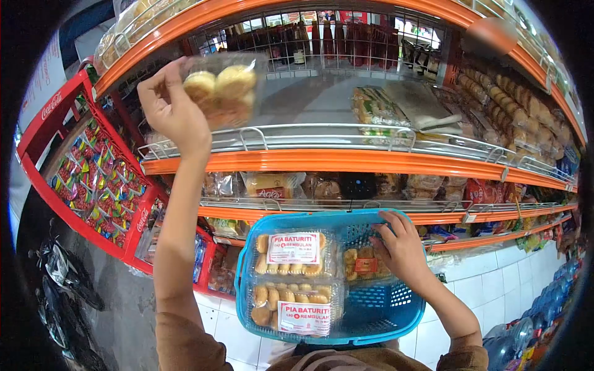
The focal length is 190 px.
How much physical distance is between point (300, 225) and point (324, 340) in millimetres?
260

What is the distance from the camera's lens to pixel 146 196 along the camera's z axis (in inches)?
15.99

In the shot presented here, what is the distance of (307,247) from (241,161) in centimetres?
20.1

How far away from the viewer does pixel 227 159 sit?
1.037ft

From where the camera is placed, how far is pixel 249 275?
35.9cm

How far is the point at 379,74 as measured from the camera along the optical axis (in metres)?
0.504

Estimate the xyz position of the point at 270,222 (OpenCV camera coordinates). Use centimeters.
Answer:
(-7.3, 7.3, 43.8)

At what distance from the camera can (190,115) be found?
15.9cm

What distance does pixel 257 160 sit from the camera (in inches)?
12.44

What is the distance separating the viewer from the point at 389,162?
30.3cm

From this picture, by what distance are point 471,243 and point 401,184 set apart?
60.7 cm

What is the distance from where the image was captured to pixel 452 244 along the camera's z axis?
589mm

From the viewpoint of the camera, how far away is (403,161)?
29.7 cm

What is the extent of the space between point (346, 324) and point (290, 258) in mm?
290

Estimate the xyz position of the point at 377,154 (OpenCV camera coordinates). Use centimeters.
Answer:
(12.3, -6.0, 29.2)

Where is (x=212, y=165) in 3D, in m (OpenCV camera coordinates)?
(-0.166, -0.047, 0.324)

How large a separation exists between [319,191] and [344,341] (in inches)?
12.85

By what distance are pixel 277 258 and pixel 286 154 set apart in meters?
0.196
